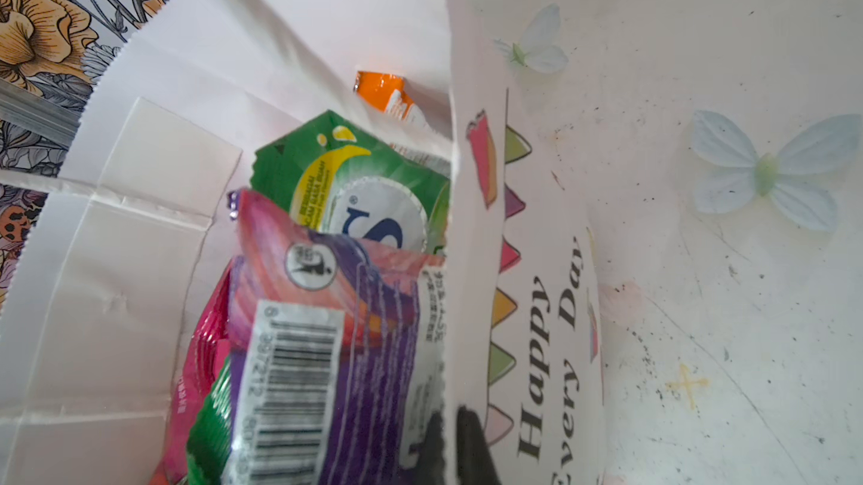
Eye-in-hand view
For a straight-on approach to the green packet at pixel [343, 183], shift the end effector 3.5 centimeters left and 3.4 centimeters up.
